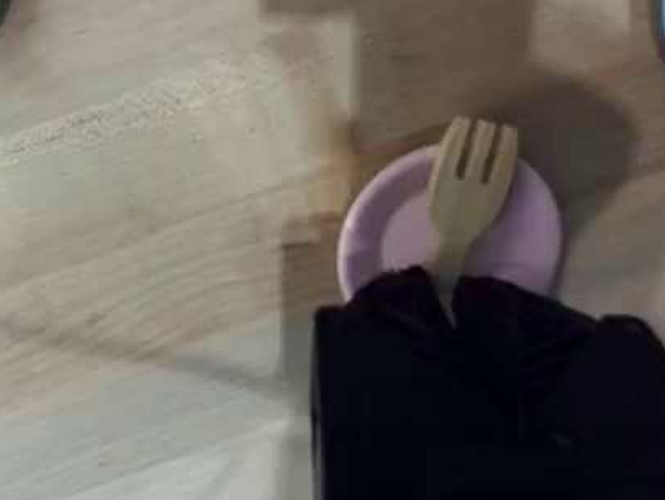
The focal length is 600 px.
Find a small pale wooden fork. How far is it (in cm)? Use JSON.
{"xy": [474, 171], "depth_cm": 19.4}
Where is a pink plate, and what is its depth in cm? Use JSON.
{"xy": [385, 241], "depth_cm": 20.9}
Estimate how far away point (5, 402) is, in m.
0.226
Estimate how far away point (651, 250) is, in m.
0.227
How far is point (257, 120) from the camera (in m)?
0.198
